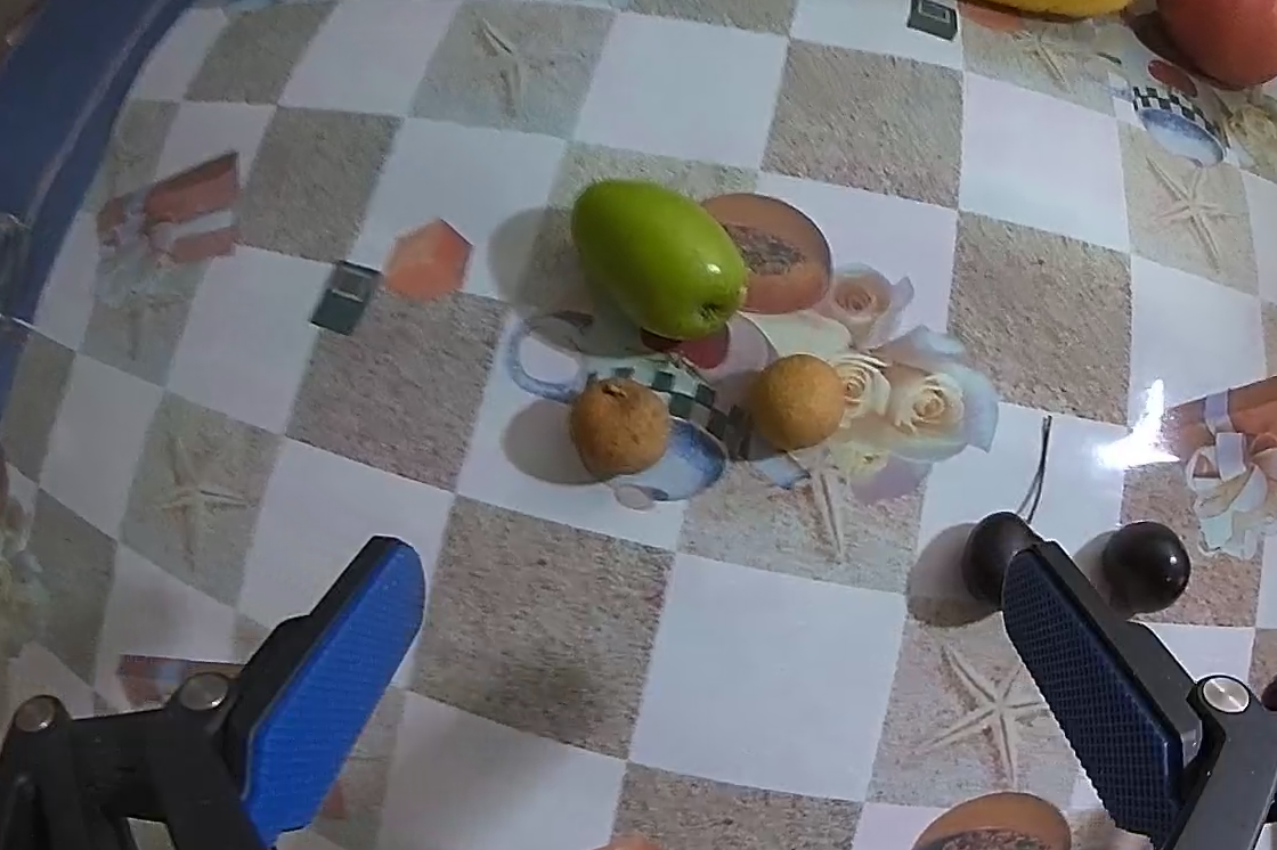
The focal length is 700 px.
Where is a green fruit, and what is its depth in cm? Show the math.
Position in the image: (659, 260)
Edges: (579, 194), (731, 318)
Span in pixels = √((731 − 579)² + (318 − 194)²) = 196 px
Actual span ≈ 5.5 cm
Distance = focal length × actual span ÷ span in pixels = 700 × 5.5 ÷ 196 = 19.6 cm
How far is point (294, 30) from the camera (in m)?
0.254
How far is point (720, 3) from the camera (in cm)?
25.1
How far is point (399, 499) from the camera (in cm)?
19.1
